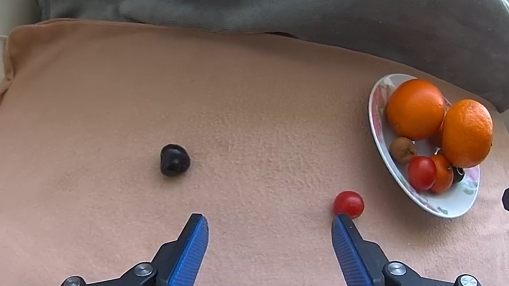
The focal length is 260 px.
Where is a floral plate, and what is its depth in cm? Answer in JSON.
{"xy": [451, 203], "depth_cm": 22.3}
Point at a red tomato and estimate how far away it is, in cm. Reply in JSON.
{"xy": [421, 169], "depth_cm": 21.5}
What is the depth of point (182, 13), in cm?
24.1
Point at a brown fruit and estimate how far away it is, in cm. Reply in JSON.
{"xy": [402, 148], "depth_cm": 23.5}
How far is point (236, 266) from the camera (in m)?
0.176
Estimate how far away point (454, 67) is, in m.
0.309
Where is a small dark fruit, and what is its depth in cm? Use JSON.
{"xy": [175, 161], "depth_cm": 18.4}
